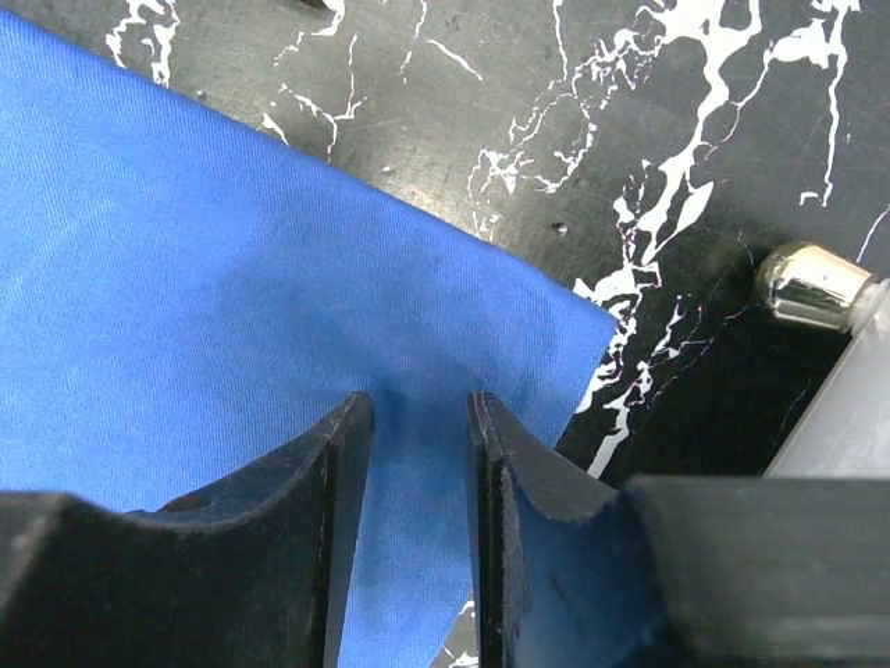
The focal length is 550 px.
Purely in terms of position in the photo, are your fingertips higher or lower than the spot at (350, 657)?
higher
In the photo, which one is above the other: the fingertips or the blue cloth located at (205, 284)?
the blue cloth located at (205, 284)
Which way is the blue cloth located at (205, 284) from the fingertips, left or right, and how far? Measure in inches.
left 1.9
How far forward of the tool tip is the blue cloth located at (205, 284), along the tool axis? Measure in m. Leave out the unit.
0.011
